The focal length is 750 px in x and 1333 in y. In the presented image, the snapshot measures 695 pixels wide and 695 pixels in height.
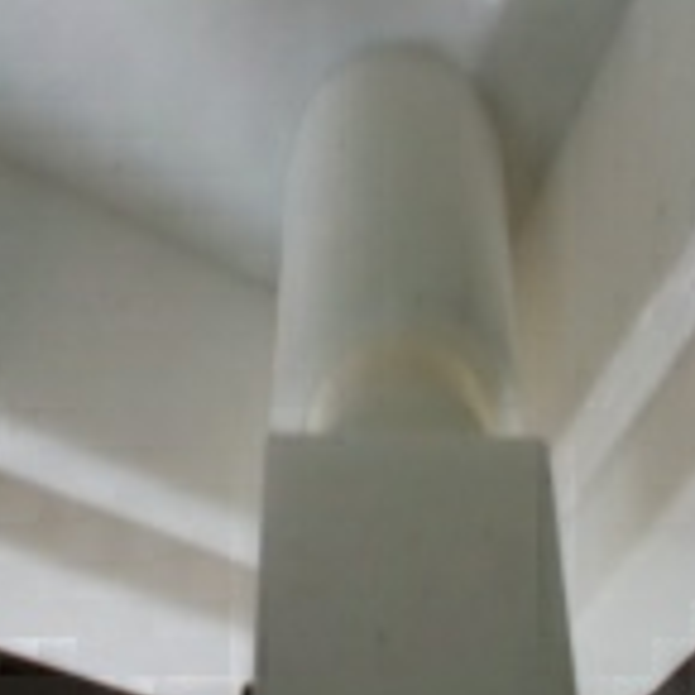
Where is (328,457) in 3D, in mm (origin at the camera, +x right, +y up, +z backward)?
(-2, -6, -72)

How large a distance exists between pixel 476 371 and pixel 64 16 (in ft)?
0.205

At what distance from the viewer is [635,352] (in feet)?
0.312

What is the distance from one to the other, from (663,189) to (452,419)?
0.111ft

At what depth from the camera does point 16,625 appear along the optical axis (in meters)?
0.123

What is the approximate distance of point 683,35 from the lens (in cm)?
9.2

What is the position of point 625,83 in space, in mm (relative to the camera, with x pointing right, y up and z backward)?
(37, 20, -100)

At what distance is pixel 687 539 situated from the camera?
0.344 feet

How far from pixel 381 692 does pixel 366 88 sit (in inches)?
2.02

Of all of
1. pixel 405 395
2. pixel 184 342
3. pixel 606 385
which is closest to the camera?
pixel 405 395

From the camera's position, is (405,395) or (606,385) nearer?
(405,395)

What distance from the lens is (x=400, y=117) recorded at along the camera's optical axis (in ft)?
0.327

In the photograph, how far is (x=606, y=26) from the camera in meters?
0.102

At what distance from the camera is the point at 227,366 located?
122mm

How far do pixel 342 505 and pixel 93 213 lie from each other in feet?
0.211

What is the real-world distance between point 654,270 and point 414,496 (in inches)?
1.53

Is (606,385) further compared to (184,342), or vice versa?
(184,342)

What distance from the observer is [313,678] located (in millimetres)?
67

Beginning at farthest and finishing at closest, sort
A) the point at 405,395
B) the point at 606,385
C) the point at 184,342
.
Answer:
the point at 184,342, the point at 606,385, the point at 405,395

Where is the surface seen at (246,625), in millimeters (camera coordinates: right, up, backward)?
(-16, -25, -122)

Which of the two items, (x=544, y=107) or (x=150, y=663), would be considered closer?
(x=544, y=107)

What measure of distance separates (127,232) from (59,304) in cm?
1.2

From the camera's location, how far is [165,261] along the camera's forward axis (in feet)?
0.398
